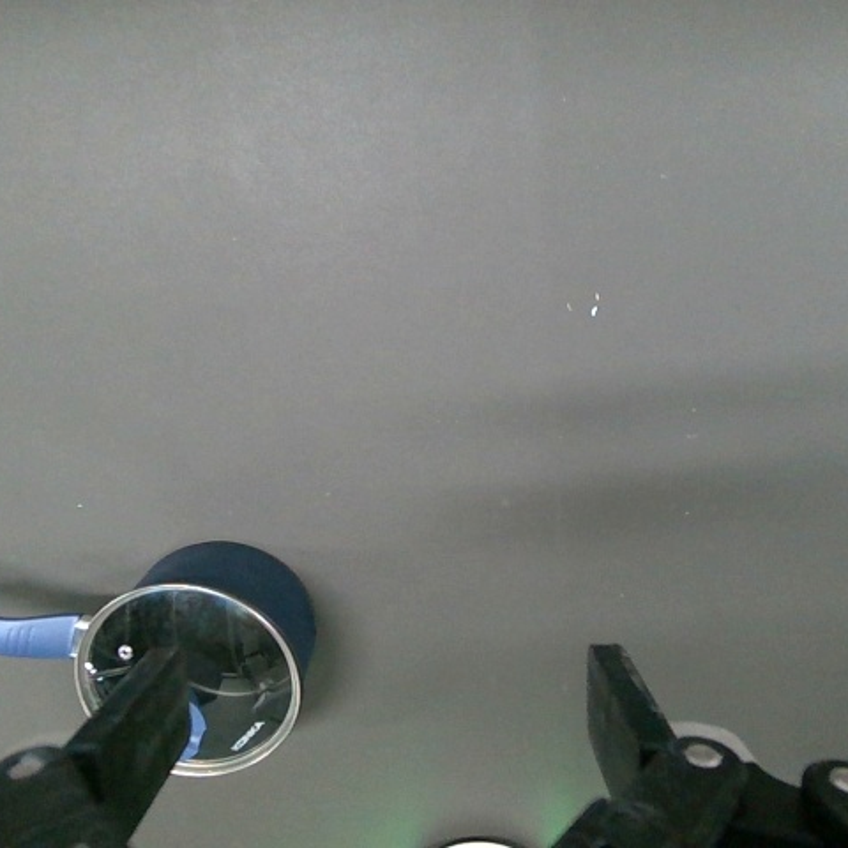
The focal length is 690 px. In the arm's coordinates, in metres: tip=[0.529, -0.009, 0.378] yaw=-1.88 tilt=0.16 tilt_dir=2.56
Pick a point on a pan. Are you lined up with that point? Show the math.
Pan: pixel (225, 636)
Where the gripper would land: (441, 393)
Gap right in the picture: about -0.166 m
Gap up in the picture: about -0.177 m
Picture right, in the arm's axes = (cos(yaw), sin(yaw)) = (cos(-1.88), sin(-1.88)) = (-0.304, -0.953)
Picture up, in the arm's axes = (-sin(yaw), cos(yaw)) = (0.953, -0.304)
Move = gap right * picture right + gap up * picture up = -0.166 * (-0.304, -0.953) + (-0.177) * (0.953, -0.304) = (-0.118, 0.212) m
Goal = tip + move = (0.529, -0.009) + (-0.118, 0.212) = (0.411, 0.203) m
Distance to move = sqrt((-0.118)^2 + 0.212^2) = 0.243 m
Lined up (within 0.02 m)? 0.243 >= 0.02, so no
